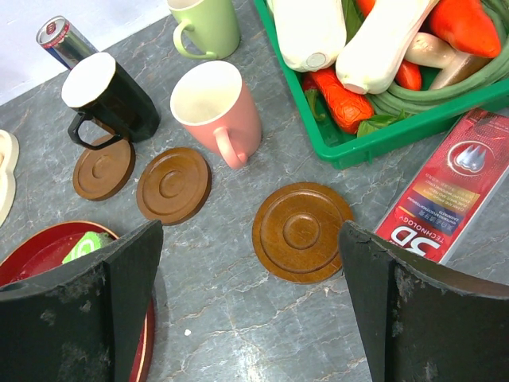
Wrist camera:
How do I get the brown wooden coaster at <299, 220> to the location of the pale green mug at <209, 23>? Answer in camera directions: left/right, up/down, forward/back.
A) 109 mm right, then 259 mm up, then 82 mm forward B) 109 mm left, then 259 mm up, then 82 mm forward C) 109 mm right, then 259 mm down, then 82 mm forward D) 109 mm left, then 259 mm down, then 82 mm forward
B)
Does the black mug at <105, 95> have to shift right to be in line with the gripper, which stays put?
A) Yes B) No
A)
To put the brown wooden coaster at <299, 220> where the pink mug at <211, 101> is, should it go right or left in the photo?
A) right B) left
B)
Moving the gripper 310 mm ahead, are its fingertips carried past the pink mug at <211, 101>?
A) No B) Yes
B)
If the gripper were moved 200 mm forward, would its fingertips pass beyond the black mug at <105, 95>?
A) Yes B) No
B)
